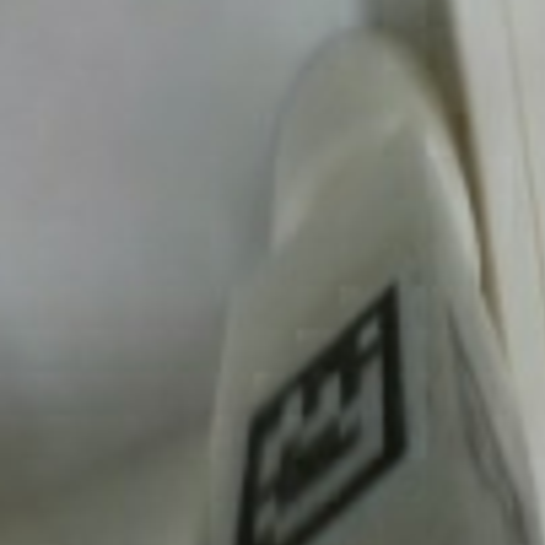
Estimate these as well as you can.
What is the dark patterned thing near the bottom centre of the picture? A black-and-white square marker
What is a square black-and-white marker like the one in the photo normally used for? It is normally used to let a camera identify an object and track its position.
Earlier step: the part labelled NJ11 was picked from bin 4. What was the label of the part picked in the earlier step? The part was labelled NJ11.
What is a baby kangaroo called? A joey
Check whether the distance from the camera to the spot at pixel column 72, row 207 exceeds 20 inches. No
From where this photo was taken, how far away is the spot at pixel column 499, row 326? 5 inches
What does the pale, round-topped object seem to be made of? Smooth plastic
